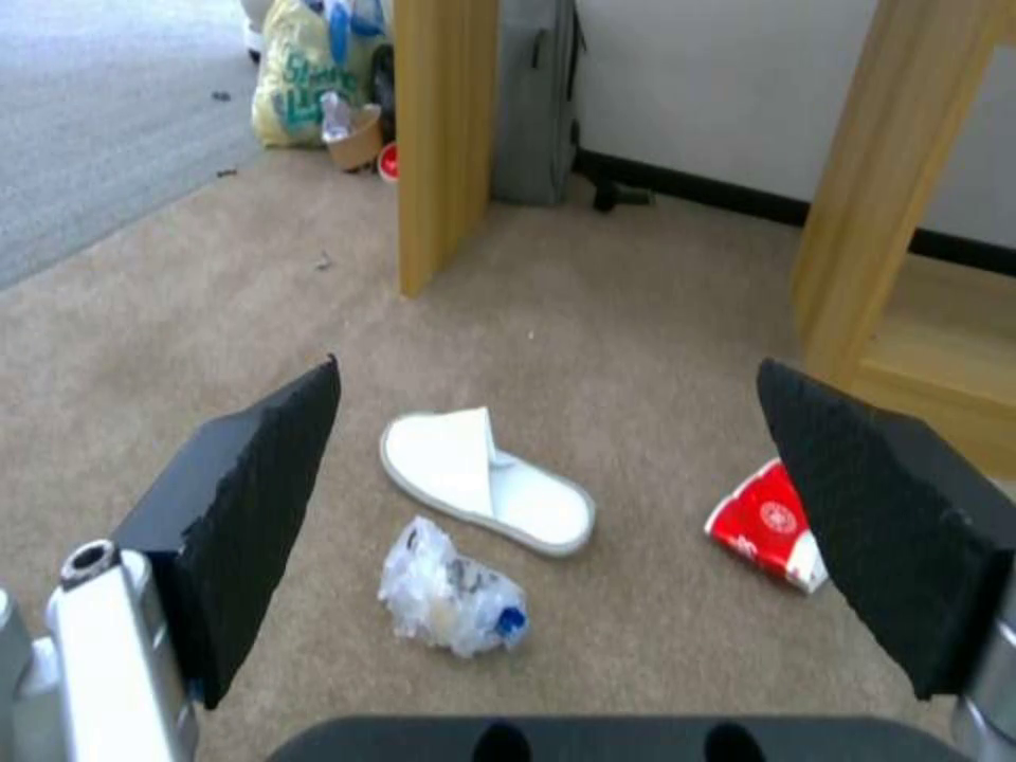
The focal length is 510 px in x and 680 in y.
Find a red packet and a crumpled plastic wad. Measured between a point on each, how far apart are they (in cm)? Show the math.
Red packet: at (769, 522), depth: about 57.8 cm
Crumpled plastic wad: at (449, 599), depth: about 45.8 cm
Offset in the image plane: about 35.1 cm
Depth offset = 57.8 - 45.8 = 12.0 cm
Distance = sqrt(offset in the image plane^2 + depth offset^2) = sqrt(35.1^2 + 12.0^2) = 37.1 cm
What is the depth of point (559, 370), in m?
0.790
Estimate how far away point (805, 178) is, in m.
1.213
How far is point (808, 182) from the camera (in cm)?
121.4
